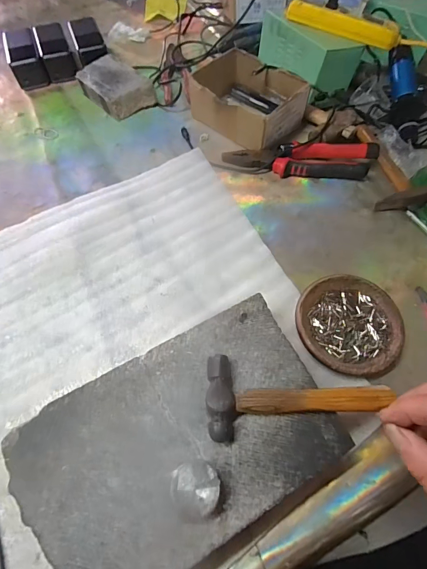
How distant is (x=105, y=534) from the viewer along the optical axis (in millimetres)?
247

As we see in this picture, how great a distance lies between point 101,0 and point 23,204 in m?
0.683

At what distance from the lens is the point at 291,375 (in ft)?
0.978

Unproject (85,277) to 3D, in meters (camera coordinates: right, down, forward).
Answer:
(-0.154, -0.009, 0.411)

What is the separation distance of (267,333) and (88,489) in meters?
0.187

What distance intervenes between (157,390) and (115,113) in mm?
478

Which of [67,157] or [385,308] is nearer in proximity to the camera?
[385,308]

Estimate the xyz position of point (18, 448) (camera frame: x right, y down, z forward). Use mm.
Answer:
(-153, 128, 274)

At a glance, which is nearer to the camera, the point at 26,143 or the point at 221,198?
the point at 221,198

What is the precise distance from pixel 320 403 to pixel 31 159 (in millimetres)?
539

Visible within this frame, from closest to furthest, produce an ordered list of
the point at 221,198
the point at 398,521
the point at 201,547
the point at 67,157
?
the point at 201,547, the point at 398,521, the point at 221,198, the point at 67,157

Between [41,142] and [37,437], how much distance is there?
18.48 inches

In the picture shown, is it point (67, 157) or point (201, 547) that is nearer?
point (201, 547)

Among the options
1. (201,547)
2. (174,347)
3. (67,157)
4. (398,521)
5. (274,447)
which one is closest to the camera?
(201,547)

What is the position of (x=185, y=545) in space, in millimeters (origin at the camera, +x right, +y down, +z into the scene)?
(-19, 181, 243)

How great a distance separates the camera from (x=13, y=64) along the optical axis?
0.595 metres

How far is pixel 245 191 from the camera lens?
0.479m

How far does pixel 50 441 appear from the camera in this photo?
0.900 ft

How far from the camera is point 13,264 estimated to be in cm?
41.5

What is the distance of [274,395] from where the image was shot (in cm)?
27.4

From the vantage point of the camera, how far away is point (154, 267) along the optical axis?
0.418 m

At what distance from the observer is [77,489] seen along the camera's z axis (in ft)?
0.853

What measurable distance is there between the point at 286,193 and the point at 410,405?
0.338m
